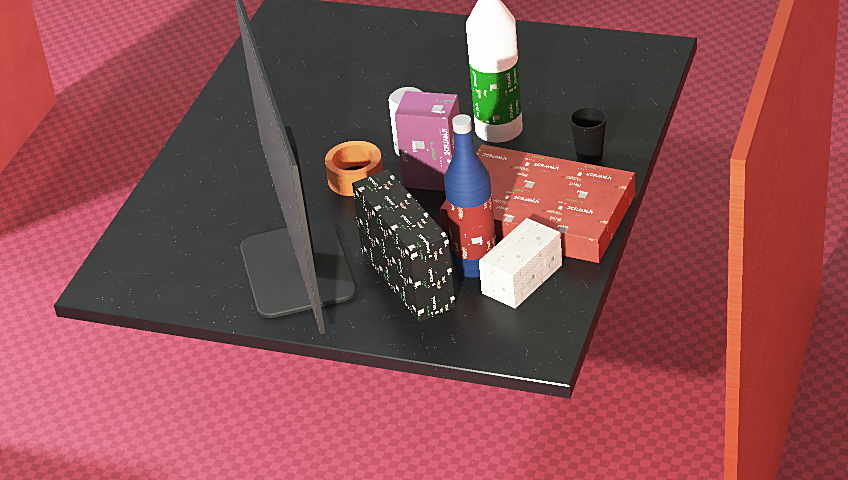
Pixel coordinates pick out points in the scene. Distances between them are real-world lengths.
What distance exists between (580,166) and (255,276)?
601mm

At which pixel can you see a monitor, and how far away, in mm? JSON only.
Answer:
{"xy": [276, 246], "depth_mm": 3214}

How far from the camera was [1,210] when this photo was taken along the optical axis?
439.9 centimetres

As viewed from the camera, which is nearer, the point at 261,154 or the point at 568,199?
the point at 568,199

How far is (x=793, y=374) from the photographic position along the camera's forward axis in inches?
141.06

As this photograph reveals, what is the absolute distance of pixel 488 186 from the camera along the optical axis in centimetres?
302.2

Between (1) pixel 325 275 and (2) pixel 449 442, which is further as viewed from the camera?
(2) pixel 449 442

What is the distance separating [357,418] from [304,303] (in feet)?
2.336

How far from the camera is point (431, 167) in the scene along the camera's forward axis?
129.14 inches

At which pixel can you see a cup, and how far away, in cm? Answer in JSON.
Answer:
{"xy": [588, 133], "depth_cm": 327.6}

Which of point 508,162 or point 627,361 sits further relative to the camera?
point 627,361

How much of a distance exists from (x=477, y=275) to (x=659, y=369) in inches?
31.52

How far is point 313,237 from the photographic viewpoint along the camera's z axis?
10.579ft

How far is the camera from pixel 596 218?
3.131m

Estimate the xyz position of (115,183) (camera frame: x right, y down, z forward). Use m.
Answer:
(-0.742, -0.136, 4.441)

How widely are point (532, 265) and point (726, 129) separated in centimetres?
148.3

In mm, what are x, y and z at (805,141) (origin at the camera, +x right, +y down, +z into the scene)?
(666, -172, 3223)

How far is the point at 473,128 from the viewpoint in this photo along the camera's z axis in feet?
11.308

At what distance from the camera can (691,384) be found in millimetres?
3742
